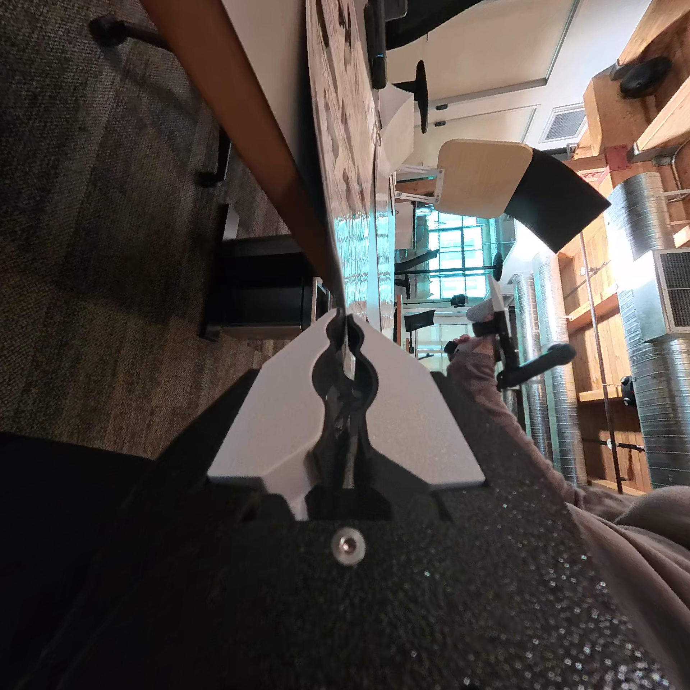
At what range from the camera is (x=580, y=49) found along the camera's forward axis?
130.77 inches

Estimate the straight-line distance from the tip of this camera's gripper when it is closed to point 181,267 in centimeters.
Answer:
100.7

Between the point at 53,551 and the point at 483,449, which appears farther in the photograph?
the point at 53,551

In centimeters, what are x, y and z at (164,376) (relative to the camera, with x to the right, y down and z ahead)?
(-56.0, 9.8, 89.8)

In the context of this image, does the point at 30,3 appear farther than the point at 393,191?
No

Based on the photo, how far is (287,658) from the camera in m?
0.039

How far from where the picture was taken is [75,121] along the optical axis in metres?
0.663

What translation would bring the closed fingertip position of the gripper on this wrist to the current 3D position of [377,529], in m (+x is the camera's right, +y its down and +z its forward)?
(0.006, 0.048, -0.100)

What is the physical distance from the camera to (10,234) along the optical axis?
21.86 inches

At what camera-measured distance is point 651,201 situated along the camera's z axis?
2498 millimetres

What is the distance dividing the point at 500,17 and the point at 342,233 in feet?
15.970

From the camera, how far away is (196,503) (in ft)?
0.195

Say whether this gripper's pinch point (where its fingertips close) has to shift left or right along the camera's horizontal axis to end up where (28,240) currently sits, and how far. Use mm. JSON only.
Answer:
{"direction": "left", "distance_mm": 636}

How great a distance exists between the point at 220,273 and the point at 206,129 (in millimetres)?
527

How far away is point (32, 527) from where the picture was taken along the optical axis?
0.658 ft

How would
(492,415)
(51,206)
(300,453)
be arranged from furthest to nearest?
(51,206) > (492,415) > (300,453)

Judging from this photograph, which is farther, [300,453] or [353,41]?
[353,41]

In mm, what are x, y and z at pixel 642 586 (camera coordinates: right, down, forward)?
(211, 171, 205)

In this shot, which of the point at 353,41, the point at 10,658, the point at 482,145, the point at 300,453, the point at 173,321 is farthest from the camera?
the point at 173,321

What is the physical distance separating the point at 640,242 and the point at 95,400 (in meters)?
3.754

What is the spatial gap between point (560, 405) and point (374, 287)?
512.2 centimetres

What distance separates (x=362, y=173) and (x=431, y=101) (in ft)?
16.428

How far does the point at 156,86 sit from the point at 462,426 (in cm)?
127.7

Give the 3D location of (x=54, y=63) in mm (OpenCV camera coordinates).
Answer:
(-625, -605, 622)

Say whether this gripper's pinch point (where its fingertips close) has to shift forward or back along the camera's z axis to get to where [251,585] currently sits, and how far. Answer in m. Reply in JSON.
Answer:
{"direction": "back", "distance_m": 0.107}

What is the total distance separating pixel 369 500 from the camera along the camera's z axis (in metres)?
0.281

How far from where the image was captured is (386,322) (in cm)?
55.7
